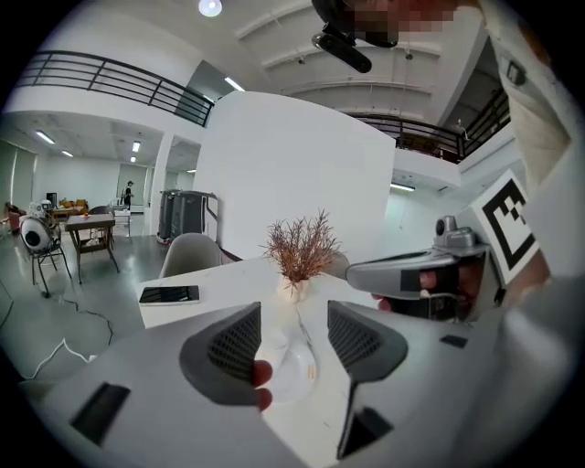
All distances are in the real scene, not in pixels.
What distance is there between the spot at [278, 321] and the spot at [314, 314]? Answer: Approximately 116 mm
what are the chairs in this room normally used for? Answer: sitting on
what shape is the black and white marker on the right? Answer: square, with a blocky pattern
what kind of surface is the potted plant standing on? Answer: it's standing on a white table.
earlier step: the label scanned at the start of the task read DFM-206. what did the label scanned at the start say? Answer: the label said DFM-206.
